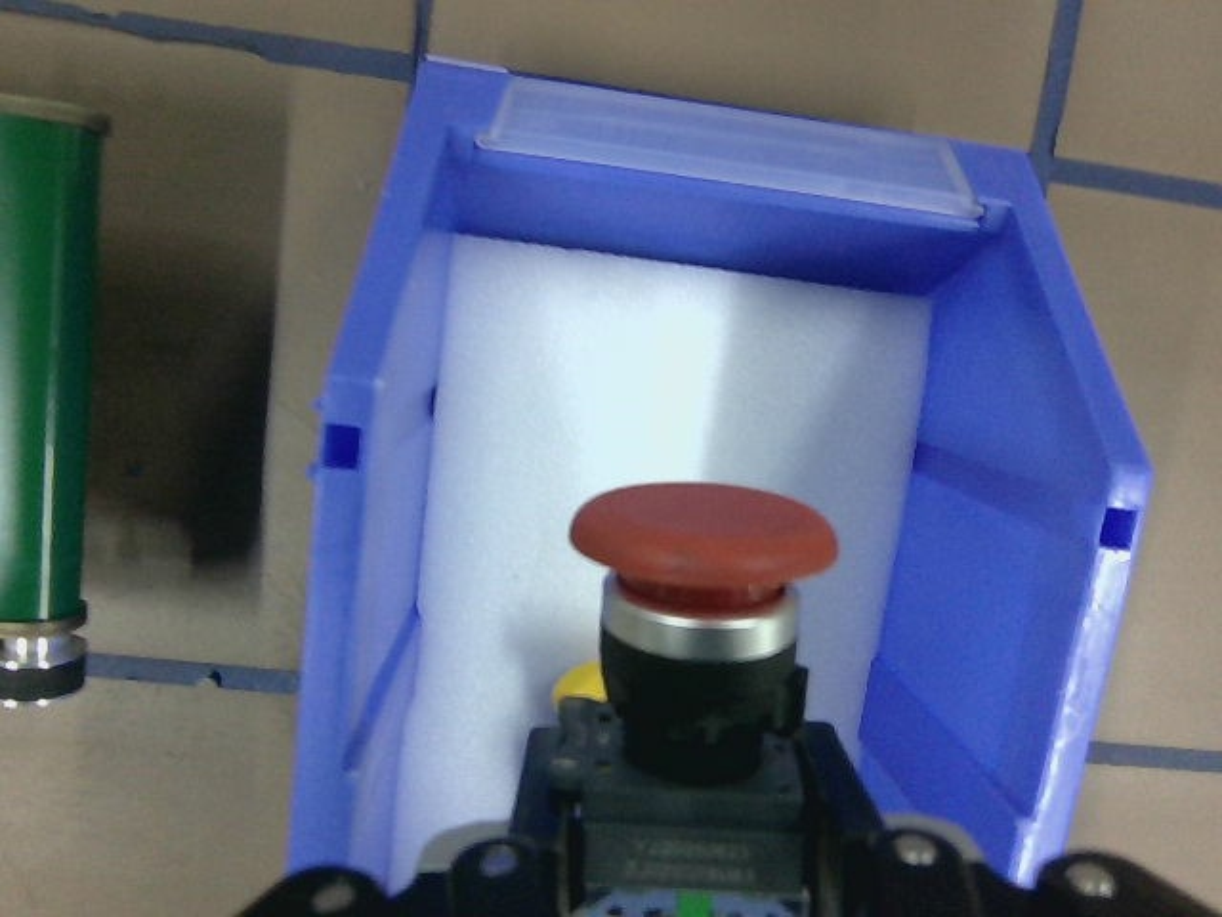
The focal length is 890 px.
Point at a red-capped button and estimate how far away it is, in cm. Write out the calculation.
Pixel: (715, 549)
Endpoints: (579, 549), (837, 549)
Apparent size = 837 - 579 = 258 px
Real size ≈ 4.0 cm
Distance from the camera = focal length * real size / apparent size = 890 * 4.0 / 258 = 13.8 cm
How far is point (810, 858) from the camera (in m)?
0.132
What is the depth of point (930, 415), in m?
0.314
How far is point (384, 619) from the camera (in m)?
0.259
